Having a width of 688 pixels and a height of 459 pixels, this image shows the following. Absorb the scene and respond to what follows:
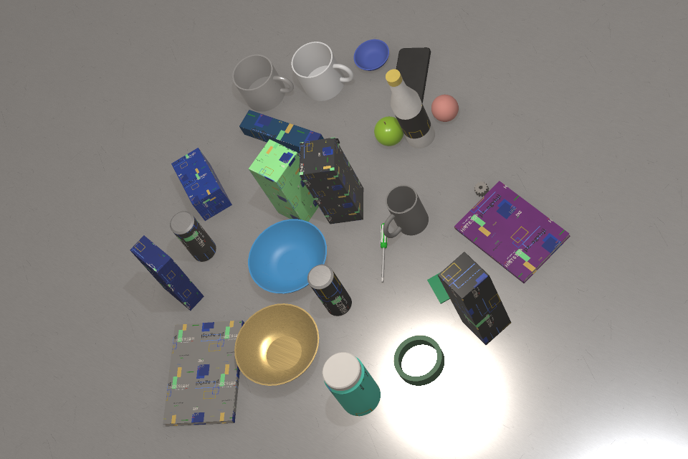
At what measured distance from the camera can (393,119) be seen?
10.272ft

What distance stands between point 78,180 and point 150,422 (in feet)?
2.08

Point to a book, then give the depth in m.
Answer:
[203, 374], 3.023 m

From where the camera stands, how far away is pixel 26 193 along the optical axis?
3387 millimetres

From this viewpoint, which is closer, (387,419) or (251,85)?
(387,419)

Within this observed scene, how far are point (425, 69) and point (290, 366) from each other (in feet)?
2.33

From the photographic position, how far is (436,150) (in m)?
3.13

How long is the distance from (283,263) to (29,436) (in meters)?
0.63

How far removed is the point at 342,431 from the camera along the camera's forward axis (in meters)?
2.89

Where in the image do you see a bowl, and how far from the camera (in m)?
[371, 54], 3.286 m

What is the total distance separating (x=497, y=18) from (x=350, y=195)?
0.54m

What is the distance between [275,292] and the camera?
119.13 inches

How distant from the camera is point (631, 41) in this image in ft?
10.22

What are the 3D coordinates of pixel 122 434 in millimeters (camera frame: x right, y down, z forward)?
(-443, 411, 3027)

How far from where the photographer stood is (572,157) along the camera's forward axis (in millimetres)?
3028

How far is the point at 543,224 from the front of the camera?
296.3cm

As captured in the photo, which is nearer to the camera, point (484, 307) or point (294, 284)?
point (484, 307)

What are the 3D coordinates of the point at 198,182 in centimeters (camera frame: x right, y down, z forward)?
(-30.5, -9.8, 317.0)
